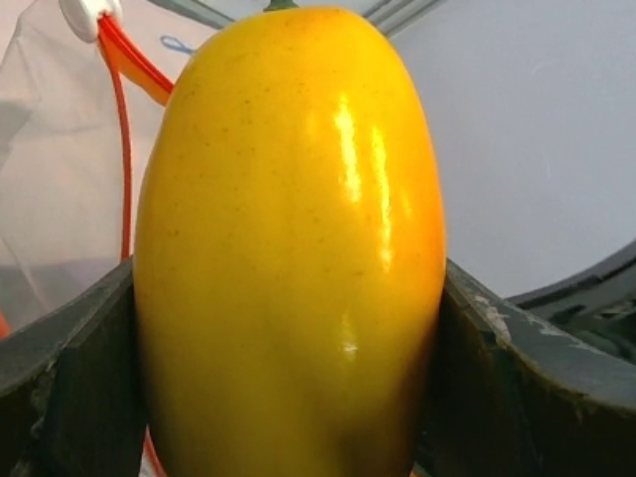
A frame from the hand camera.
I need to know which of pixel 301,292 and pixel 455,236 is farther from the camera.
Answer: pixel 455,236
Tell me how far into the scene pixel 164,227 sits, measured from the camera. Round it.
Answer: roughly 0.10 m
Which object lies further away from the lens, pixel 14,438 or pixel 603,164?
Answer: pixel 603,164
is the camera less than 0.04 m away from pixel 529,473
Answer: no
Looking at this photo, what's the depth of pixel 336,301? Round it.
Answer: roughly 0.09 m
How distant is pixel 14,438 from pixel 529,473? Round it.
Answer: roughly 0.06 m
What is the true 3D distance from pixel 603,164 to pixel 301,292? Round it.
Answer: roughly 0.63 m
